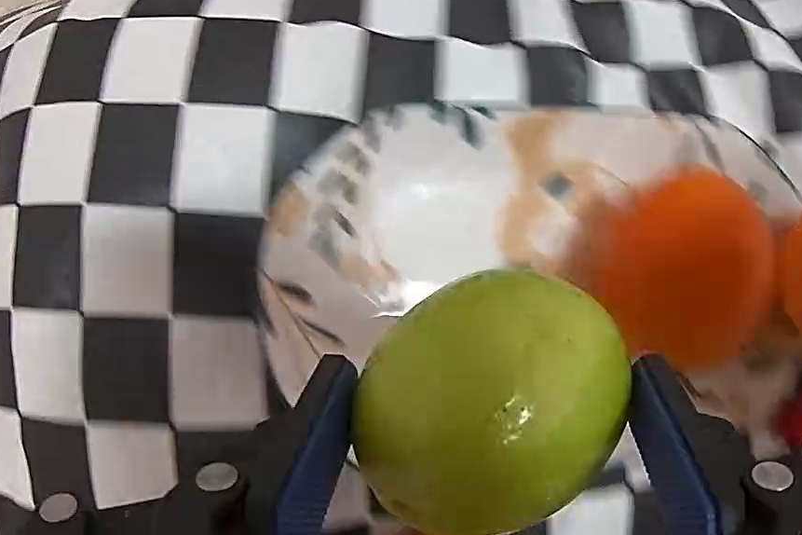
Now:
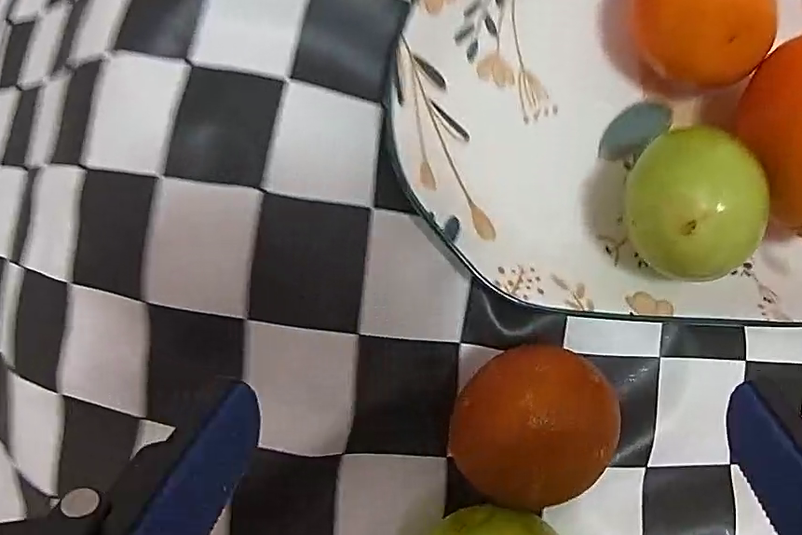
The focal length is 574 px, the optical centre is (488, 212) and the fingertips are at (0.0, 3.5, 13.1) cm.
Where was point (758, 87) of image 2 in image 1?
[619, 236]
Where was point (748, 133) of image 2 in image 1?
[610, 292]
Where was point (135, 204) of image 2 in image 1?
[70, 448]
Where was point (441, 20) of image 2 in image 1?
[296, 238]
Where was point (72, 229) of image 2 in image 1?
[24, 466]
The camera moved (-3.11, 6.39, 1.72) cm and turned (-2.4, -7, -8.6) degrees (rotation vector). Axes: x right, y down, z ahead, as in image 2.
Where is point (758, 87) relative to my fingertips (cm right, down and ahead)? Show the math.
Match in image 1: (619, 236)
Lens distortion: too large to triangulate
Depth by eye: about 19.8 cm
Right of the camera: about 10.3 cm
Down from the camera: about -4.8 cm
Offset = (right, down, depth) - fingertips = (10.3, -4.8, 19.8) - (0.0, 3.5, 13.1) = (10.3, -8.3, 6.7) cm
If I closed now, would that point be between the fingertips? no
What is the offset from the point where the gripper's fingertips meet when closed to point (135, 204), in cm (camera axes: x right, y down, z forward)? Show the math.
Match in image 1: (70, 448)
Lens distortion: too large to triangulate
Depth by eye: about 17.3 cm
Right of the camera: about -12.3 cm
Down from the camera: about -0.3 cm
Offset = (right, down, depth) - fingertips = (-12.3, -0.3, 17.3) - (0.0, 3.5, 13.1) = (-12.3, -3.8, 4.2) cm
If I closed now, would that point be between the fingertips? no
